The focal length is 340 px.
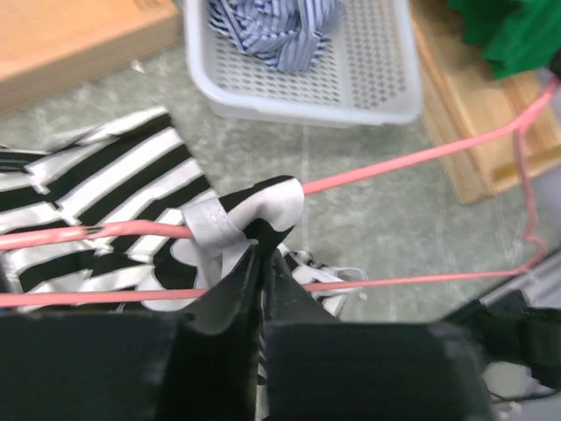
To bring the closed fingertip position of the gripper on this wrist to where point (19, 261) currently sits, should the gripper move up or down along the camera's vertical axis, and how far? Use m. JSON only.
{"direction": "down", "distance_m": 0.024}

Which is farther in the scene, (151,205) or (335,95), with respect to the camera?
(335,95)

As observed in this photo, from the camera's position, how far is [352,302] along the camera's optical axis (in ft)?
1.402

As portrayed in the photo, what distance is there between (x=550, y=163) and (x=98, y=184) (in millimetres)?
612

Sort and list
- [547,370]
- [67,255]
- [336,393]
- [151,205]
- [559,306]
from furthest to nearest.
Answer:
[559,306], [547,370], [151,205], [67,255], [336,393]

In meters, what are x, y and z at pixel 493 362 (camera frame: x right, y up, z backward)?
(0.296, -0.208, -0.470)

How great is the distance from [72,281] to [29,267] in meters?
0.036

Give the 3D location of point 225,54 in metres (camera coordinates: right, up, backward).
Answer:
(-0.067, 0.197, -0.427)

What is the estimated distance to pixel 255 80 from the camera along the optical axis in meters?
0.435

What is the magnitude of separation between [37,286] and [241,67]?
0.325m

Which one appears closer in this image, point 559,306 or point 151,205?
point 151,205

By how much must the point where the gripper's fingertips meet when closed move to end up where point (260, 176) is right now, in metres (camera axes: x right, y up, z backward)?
(-0.017, 0.061, -0.268)

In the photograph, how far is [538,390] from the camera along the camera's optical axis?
1.538 ft

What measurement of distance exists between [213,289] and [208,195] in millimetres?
297

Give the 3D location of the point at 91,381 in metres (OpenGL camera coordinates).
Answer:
(-0.017, -0.015, -0.030)

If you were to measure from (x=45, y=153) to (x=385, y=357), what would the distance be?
1.174ft

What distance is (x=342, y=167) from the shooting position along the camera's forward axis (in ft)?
1.518

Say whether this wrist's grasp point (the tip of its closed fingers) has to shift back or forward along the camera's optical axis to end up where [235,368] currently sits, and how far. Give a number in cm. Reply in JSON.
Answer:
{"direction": "back", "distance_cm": 9.0}

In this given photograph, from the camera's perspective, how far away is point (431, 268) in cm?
48.3

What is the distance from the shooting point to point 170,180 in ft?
1.171

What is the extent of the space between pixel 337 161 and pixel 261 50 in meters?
0.169

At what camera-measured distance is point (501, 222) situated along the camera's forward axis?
556 mm

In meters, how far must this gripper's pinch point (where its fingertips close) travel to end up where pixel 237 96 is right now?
0.205

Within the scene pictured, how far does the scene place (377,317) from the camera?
1.432ft

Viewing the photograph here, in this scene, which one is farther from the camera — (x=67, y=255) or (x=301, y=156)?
(x=301, y=156)

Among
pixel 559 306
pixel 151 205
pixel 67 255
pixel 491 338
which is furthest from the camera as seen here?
pixel 559 306

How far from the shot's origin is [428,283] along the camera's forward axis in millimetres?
476
